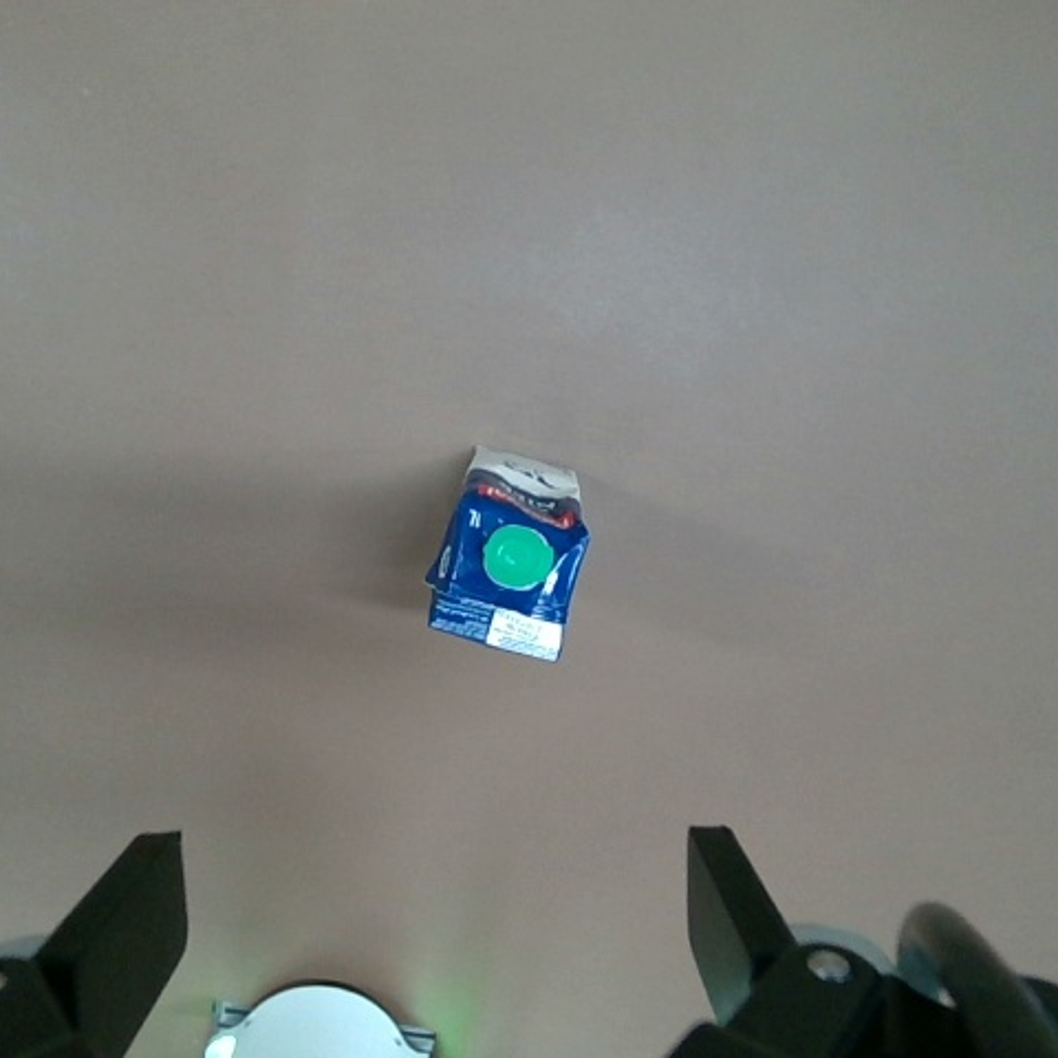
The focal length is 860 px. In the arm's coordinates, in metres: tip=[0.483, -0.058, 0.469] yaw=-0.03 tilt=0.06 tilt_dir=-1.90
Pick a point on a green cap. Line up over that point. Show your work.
Green cap: at (519, 560)
Where the gripper would land: (475, 554)
Error right in the picture ≈ 0.022 m
Error up in the picture ≈ -0.002 m
Picture right, in the arm's axes = (cos(yaw), sin(yaw)) = (cos(-0.03), sin(-0.03)) = (1.000, -0.030)
Picture up, in the arm's axes = (-sin(yaw), cos(yaw)) = (0.030, 1.000)
Move = error right × picture right + error up × picture up = 0.022 × (1.000, -0.030) + (-0.002) × (0.030, 1.000) = (0.022, -0.003) m
Goal = tip + move = (0.483, -0.058) + (0.022, -0.003) = (0.505, -0.061) m
Length of the move = √(0.022² + (-0.003)²) = 0.022 m
Lined up before moving (within 0.02 m)? 0.022 ≥ 0.02, so no
